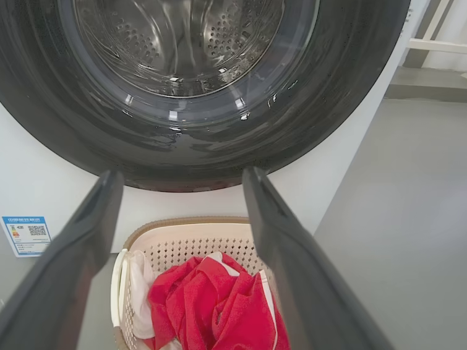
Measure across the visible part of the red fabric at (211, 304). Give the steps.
True size ≈ 19.1 cm
Edges: (149, 304), (266, 304)
Size in the image = 266 − 149 = 117 px
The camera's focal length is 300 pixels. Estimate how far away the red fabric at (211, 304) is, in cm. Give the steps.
Distance = focal length × true size ÷ size in the image = 300 × 19.1 ÷ 117 = 49.0 cm
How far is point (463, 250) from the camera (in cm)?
80.9
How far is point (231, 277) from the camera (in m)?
0.48
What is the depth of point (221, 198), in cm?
55.8
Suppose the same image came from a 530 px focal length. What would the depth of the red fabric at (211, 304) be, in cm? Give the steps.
Distance = focal length × true size ÷ size in the image = 530 × 19.1 ÷ 117 = 86.5 cm
